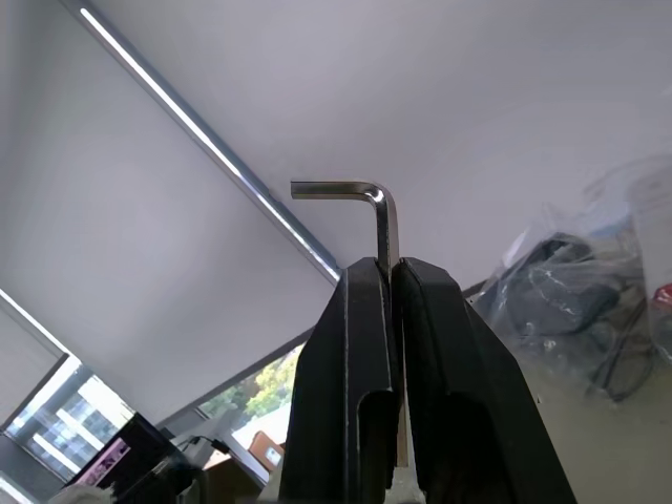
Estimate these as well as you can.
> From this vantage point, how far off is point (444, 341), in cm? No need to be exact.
About 7 cm.
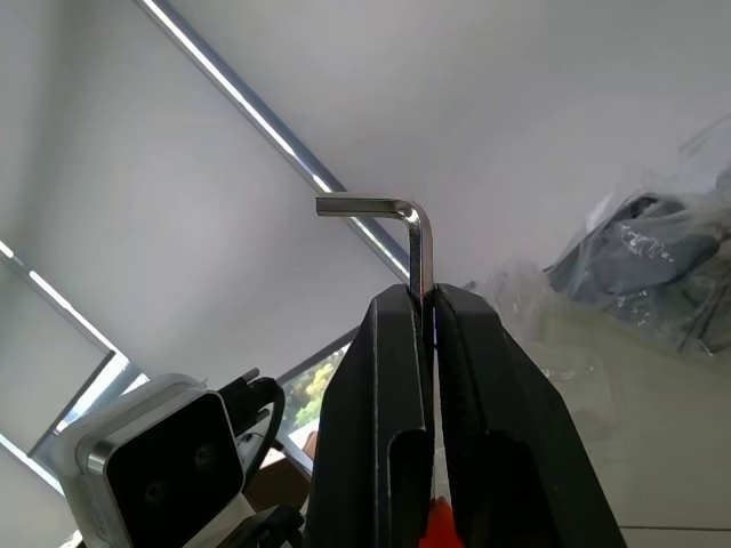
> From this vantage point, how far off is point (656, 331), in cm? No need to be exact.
About 39 cm.
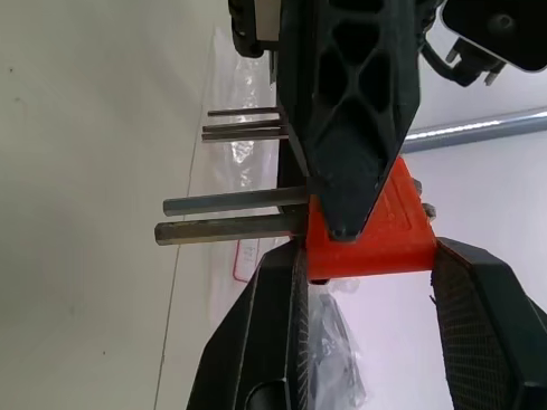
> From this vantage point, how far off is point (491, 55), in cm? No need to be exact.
About 15 cm.
